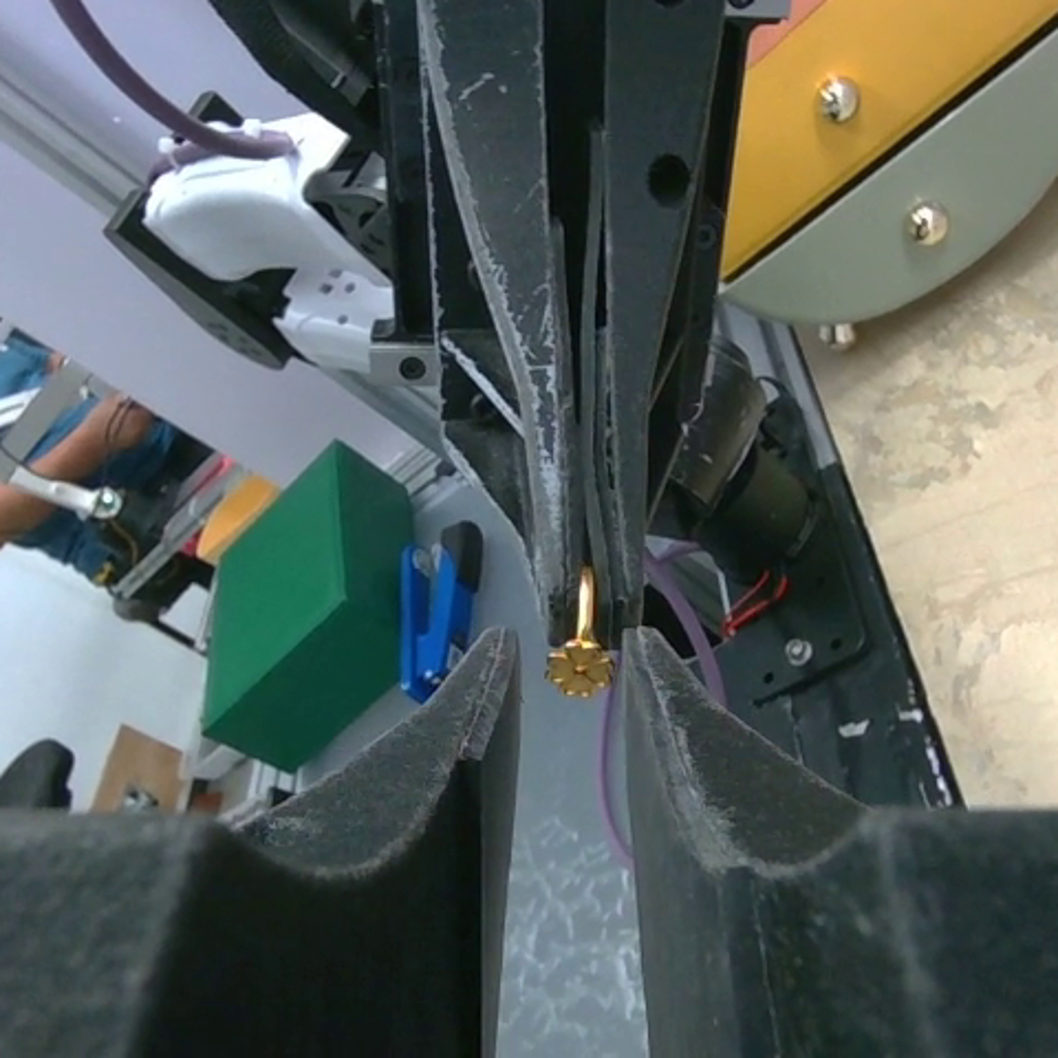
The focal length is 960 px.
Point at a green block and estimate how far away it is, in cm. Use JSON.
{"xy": [305, 605], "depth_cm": 72.5}
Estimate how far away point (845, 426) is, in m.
0.56
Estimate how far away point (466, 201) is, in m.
0.17
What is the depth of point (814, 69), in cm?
46.8
